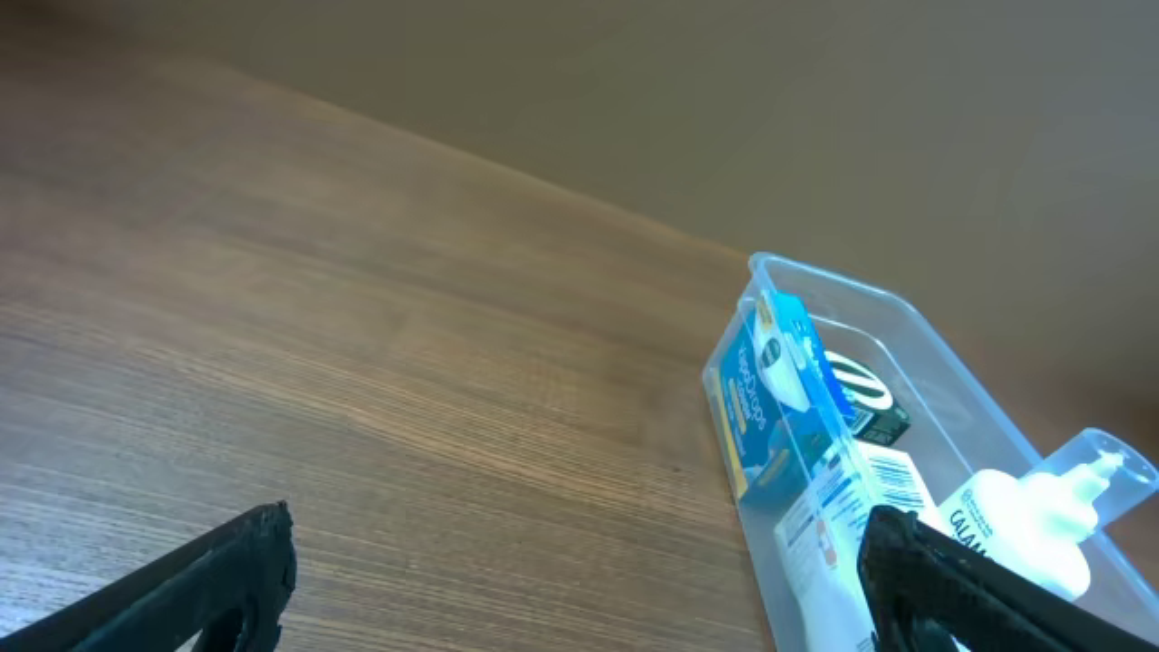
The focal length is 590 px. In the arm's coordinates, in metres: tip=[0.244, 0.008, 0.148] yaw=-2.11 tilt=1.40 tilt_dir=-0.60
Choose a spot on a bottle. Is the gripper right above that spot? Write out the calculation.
Bottle: pixel (1024, 518)
Spot straight below the gripper: below the image
Error right in the image ~ 0.232 m
Error up in the image ~ 0.101 m
Image right, in the arm's axes = (cos(yaw), sin(yaw)) = (cos(-2.11), sin(-2.11)) = (-0.513, -0.858)
Image up, in the arm's axes = (-sin(yaw), cos(yaw)) = (0.858, -0.513)
Move = error right * image right + error up * image up = 0.232 * (-0.513, -0.858) + 0.101 * (0.858, -0.513) = (-0.032, -0.251) m
Goal = tip + move = (0.244, 0.008) + (-0.032, -0.251) = (0.212, -0.243) m
Distance to move = sqrt((-0.032)**2 + (-0.251)**2) = 0.253 m
Lined up (within 0.02 m)? 0.253 >= 0.02, so no
